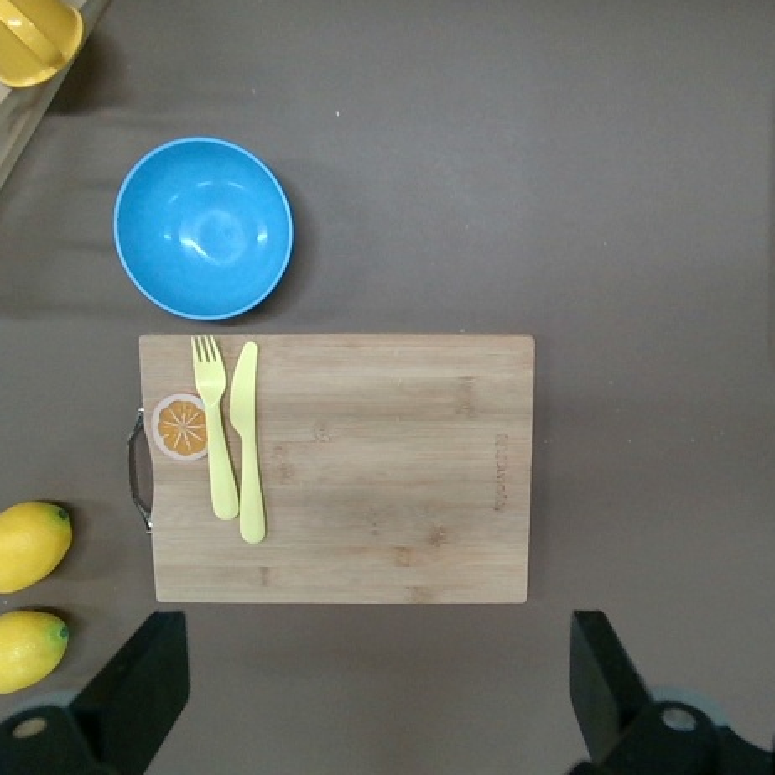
Question: For the hand to aim right at the blue bowl at column 202, row 212, up or down according to its camera?
Answer: up

Question: Would the gripper have to move left or right to meet the blue bowl at column 202, row 212?
Answer: left

Question: State the distance between the gripper fingertips and the cutting board at column 395, row 438. Use centimetres. Digits only.
Answer: 38.7

Question: how far is the orange at column 178, row 421 off the gripper centerline, left or right? Use centimetres.
Answer: left by 19.4

